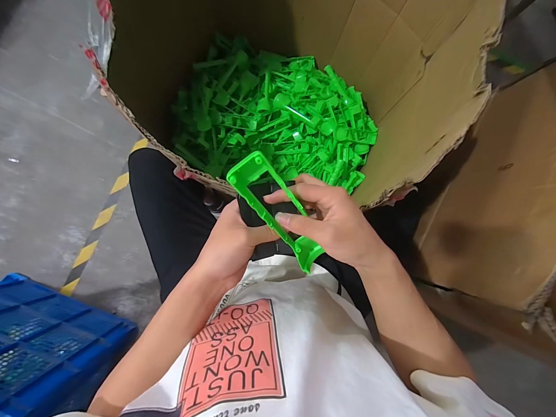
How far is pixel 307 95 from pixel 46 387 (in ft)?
3.565

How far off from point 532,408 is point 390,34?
4.756 ft

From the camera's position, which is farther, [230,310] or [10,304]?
[10,304]

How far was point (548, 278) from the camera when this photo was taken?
306mm

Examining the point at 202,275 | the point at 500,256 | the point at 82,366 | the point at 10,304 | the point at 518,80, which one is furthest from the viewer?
the point at 10,304

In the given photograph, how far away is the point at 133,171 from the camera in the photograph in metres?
0.534

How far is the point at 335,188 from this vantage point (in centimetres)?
26.4

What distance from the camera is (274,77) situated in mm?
844

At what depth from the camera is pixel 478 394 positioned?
284 mm

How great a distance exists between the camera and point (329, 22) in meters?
0.722

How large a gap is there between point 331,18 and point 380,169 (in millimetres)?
464

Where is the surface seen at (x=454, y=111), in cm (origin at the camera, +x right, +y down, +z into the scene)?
(30.4, -16.7, 41.9)

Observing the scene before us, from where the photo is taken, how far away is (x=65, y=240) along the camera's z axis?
39.79 inches

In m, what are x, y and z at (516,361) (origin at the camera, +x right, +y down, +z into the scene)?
(0.946, 0.607, 0.965)

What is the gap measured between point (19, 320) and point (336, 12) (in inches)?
53.15

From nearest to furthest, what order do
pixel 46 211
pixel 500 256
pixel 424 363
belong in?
1. pixel 424 363
2. pixel 500 256
3. pixel 46 211

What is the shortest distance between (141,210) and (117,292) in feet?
2.272

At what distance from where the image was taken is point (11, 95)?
1017 mm

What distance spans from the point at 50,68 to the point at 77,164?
0.418m

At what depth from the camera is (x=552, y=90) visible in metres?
0.439

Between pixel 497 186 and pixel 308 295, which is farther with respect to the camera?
pixel 497 186

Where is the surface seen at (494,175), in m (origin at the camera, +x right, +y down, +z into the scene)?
(0.417, -0.064, 0.467)

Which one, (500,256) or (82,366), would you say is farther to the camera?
(82,366)
